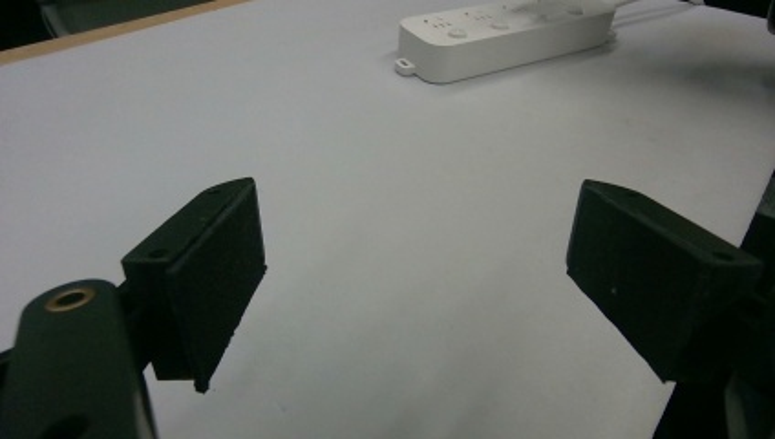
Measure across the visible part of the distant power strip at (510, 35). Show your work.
Real size ≈ 20.2 cm
Endpoints: (396, 55), (613, 18)
Size in pixels = sqrt((613 - 396)^2 + (55 - 18)^2) = 220 px
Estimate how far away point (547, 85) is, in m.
0.32
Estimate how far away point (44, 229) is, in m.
0.20
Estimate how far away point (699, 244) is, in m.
0.07
